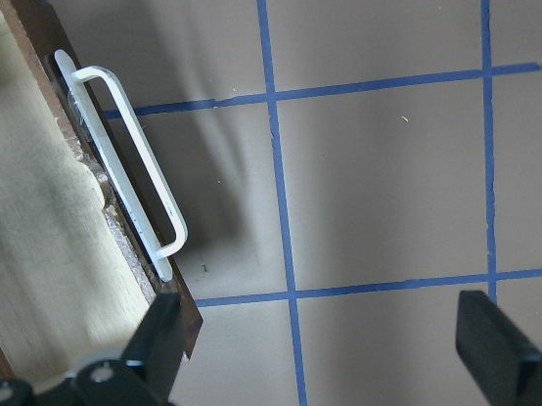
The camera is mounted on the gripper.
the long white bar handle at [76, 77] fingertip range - 0.293 meters.
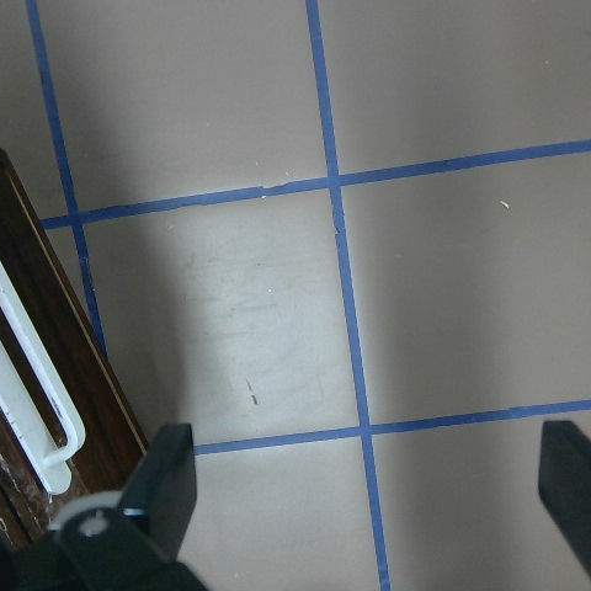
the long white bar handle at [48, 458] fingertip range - 0.300 meters.
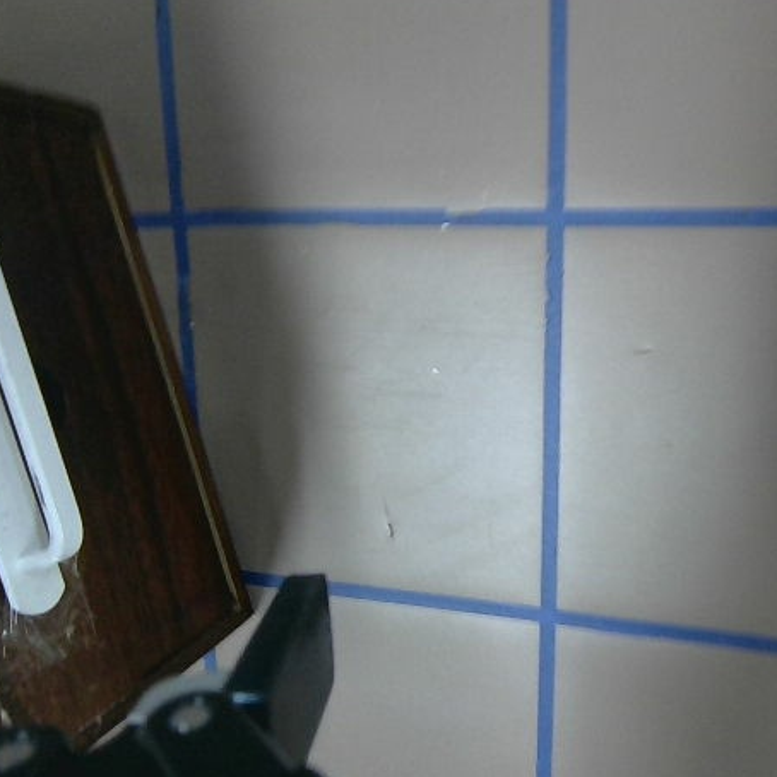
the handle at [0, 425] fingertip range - 0.311 meters.
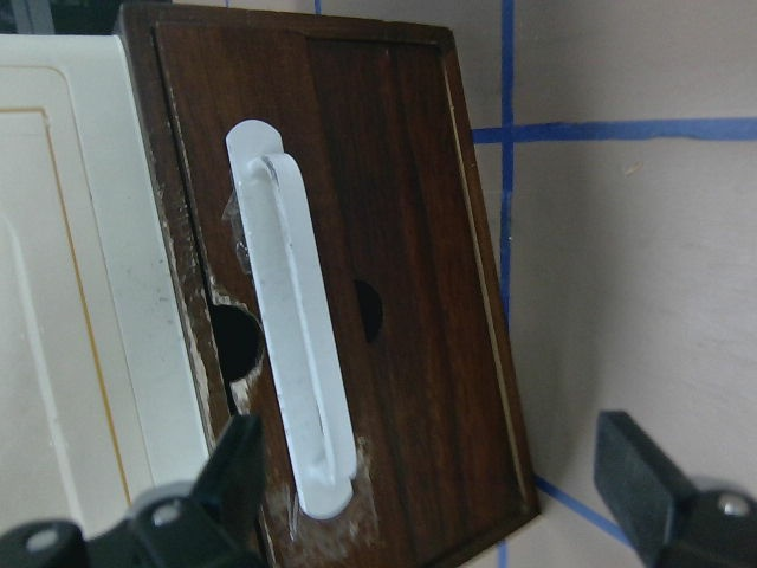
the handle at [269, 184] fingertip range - 0.159 meters.
